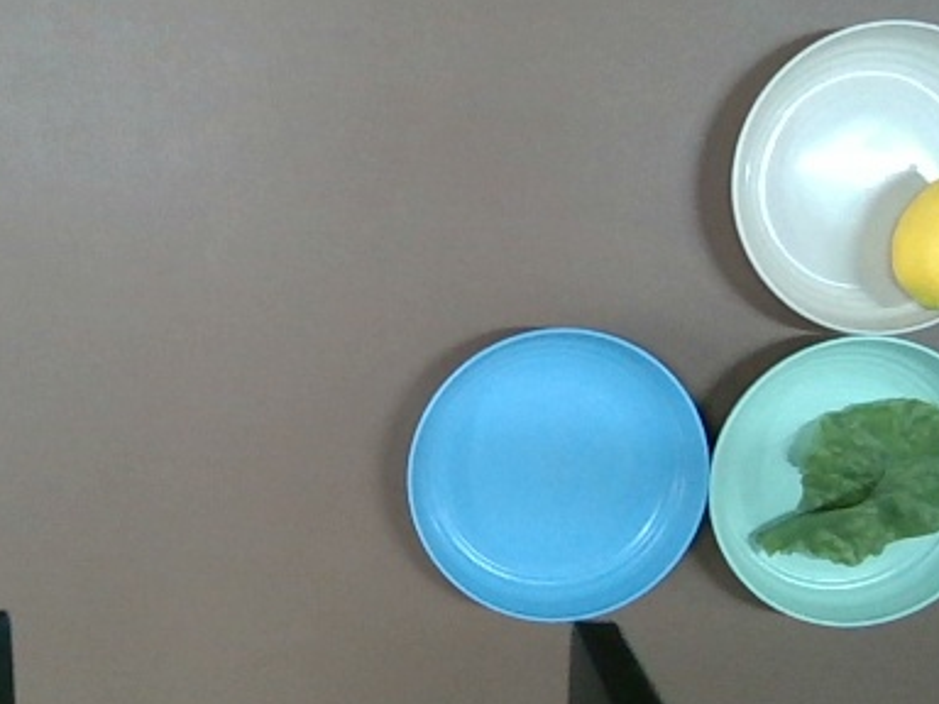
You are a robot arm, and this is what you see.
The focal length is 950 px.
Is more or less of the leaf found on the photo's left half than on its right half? Less.
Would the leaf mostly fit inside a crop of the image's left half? No.
